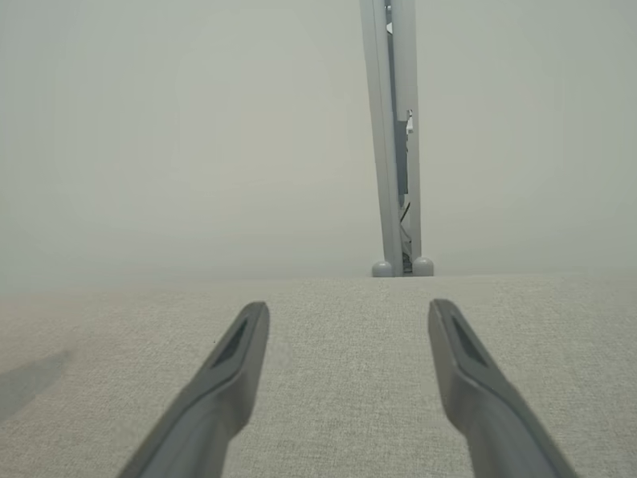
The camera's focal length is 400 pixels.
What's the camera depth reading for the grey post at (381, 118)?
a) 99.3 cm
b) 65.1 cm
b) 65.1 cm
is the point at (305, 412) nearer to camera compared to the point at (214, 56)
a) No
b) Yes
b) Yes
Checking: how far is the point at (377, 296) from my camera right now?
a) 41.2 cm
b) 87.6 cm
a) 41.2 cm
The point at (633, 164) and the point at (332, 316): which one is nearer to the camera?
a) the point at (633, 164)
b) the point at (332, 316)
b) the point at (332, 316)
How much distance separates the camera from the pale wall at (151, 118)?
a) 20.0 cm
b) 72.1 cm
c) 38.0 cm
b) 72.1 cm
Does the point at (332, 444) or the point at (308, 165) sit farther from the camera?
a) the point at (308, 165)
b) the point at (332, 444)
a) the point at (308, 165)
